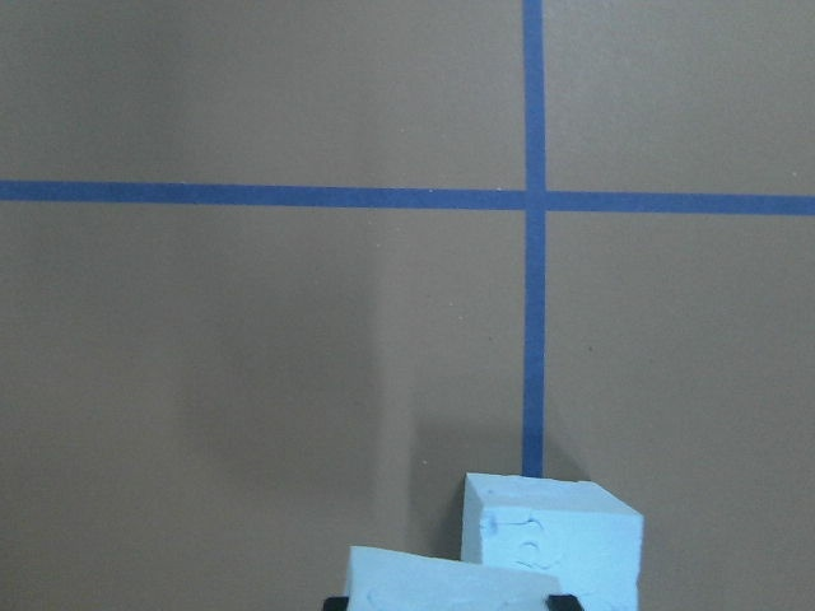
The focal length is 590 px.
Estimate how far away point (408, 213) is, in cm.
28.7
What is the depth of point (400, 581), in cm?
16.0
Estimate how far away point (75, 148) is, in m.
0.288
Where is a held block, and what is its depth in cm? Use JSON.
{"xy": [448, 581], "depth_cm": 16.2}
